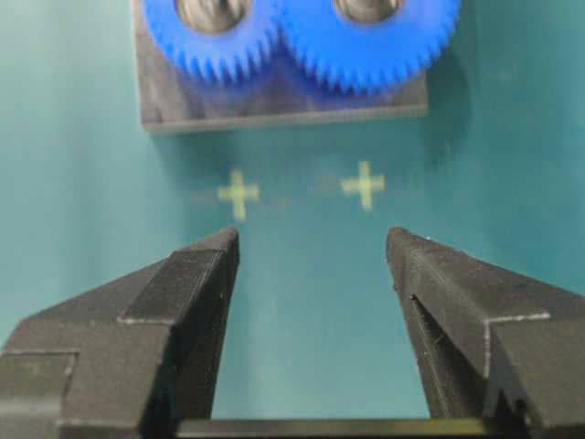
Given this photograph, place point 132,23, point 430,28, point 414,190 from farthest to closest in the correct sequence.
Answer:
1. point 414,190
2. point 132,23
3. point 430,28

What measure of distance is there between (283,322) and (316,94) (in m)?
0.125

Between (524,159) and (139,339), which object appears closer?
(139,339)

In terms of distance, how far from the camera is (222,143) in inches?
12.90

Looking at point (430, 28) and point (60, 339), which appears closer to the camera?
point (60, 339)

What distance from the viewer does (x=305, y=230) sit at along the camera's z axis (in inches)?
13.04

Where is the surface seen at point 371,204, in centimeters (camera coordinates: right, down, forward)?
(4.6, -1.3, 33.2)

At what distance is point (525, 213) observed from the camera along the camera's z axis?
0.336 metres

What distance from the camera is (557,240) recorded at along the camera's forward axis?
1.108 feet

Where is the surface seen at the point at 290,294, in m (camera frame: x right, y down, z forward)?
(0.001, 0.037, 0.332)

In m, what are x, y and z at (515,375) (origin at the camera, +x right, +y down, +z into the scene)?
(0.032, 0.020, 0.083)

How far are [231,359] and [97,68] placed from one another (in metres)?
0.176

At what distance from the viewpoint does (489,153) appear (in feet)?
1.097

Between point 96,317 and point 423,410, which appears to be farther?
point 423,410

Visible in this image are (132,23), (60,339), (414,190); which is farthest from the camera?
(414,190)

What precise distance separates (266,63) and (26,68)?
5.22 inches

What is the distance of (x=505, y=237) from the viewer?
1.103 ft

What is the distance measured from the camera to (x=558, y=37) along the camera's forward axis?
33.5 centimetres

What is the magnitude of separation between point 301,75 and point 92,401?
249mm

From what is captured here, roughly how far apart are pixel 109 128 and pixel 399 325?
19.5cm

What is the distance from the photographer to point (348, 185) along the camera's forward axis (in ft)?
1.087

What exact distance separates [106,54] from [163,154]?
6.2 centimetres

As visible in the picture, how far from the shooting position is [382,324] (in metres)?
0.334
